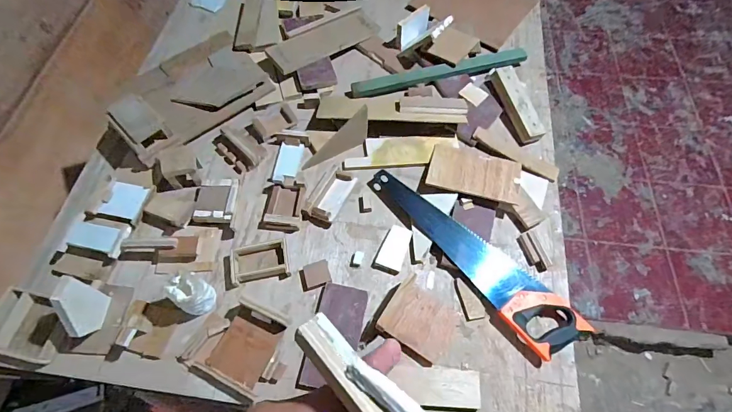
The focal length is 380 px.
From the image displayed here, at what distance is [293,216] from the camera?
2.756 feet

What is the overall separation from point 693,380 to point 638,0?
2.013 meters

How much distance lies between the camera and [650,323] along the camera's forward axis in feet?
4.292

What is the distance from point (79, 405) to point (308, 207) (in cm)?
114.0

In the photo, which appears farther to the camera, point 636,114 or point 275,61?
point 636,114

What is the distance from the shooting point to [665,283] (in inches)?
54.47

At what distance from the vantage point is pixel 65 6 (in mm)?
1353

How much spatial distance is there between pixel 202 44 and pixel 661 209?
179.1cm

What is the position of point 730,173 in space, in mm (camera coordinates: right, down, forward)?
(1572, -139, 1642)

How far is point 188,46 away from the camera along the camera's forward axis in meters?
1.079

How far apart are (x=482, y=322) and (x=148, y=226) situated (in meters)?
0.733

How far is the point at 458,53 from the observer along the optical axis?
1057 mm

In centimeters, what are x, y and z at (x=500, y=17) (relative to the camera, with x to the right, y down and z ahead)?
(41.7, -58.7, 118.1)

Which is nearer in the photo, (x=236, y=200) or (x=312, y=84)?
(x=236, y=200)

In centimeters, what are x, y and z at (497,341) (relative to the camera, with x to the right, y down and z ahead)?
(25.8, 26.6, 74.6)

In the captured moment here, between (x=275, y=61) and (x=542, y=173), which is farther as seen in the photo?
(x=275, y=61)

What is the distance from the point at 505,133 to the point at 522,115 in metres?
0.059

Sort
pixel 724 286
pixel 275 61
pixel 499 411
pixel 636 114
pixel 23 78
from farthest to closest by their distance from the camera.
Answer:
pixel 636 114 > pixel 724 286 > pixel 23 78 > pixel 275 61 > pixel 499 411

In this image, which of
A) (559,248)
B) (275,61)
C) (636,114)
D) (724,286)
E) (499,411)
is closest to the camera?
(499,411)

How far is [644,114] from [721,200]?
49.0 centimetres

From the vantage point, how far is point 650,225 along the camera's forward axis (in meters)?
1.492

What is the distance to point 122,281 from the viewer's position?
0.795 metres

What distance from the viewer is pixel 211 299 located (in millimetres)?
767
